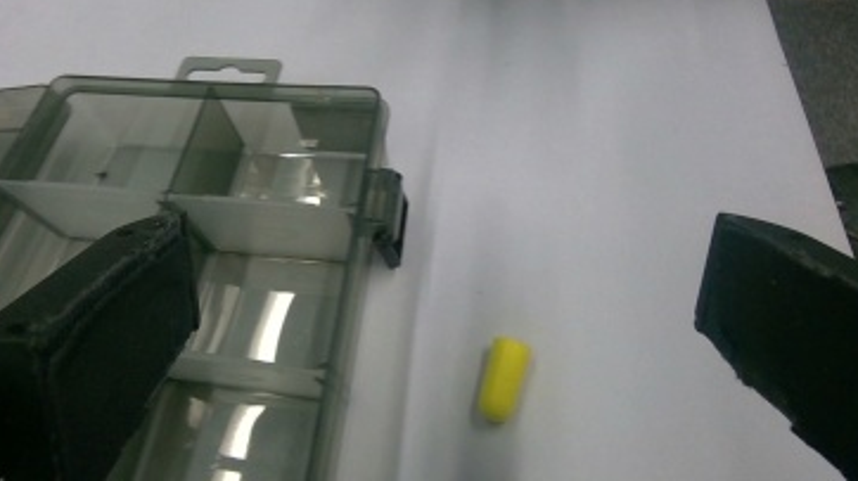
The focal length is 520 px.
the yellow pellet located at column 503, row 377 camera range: 16 cm
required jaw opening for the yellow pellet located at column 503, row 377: 1 cm
